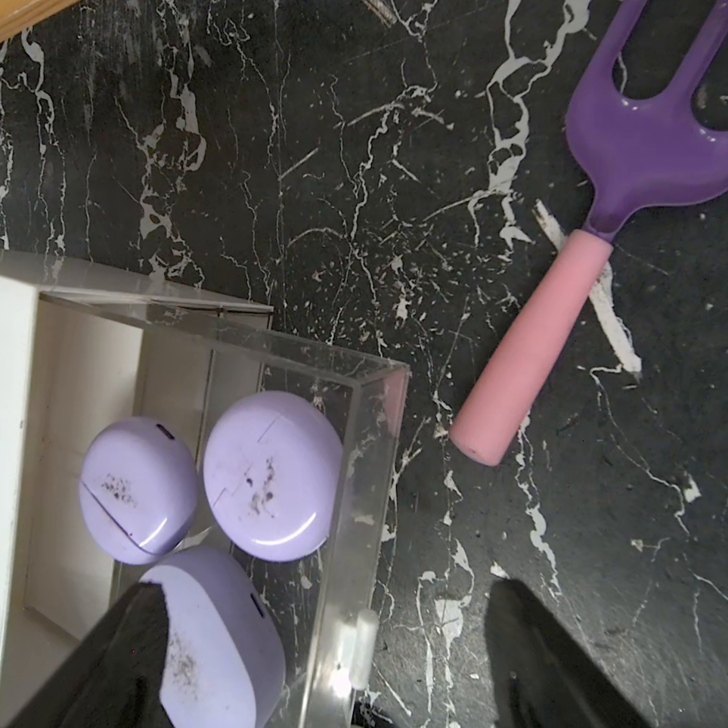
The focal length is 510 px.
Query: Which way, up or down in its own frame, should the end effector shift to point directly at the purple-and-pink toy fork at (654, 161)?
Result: Up
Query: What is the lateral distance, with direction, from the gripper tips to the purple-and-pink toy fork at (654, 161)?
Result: 5.1 in to the right
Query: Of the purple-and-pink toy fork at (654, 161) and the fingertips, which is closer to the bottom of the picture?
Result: The fingertips
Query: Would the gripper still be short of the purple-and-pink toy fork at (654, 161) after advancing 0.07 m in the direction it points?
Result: Yep
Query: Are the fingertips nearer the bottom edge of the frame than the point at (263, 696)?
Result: Nope
